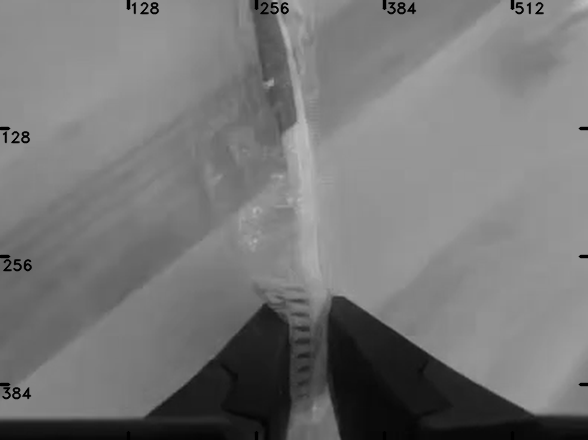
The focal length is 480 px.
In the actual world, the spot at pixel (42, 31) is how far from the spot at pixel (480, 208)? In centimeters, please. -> ~13.0 cm
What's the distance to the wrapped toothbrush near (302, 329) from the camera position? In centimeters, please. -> ~10.2 cm
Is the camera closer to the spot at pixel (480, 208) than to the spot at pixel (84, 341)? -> no
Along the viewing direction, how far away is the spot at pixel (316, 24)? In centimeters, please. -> ~14.0 cm
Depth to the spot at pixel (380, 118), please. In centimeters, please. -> ~14.0 cm
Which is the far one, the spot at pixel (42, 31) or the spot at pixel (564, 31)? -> the spot at pixel (564, 31)
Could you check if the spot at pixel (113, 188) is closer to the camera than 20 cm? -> yes
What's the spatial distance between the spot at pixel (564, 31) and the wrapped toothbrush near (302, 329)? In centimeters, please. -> ~12.8 cm
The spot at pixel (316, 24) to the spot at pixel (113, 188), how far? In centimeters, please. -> ~7.4 cm
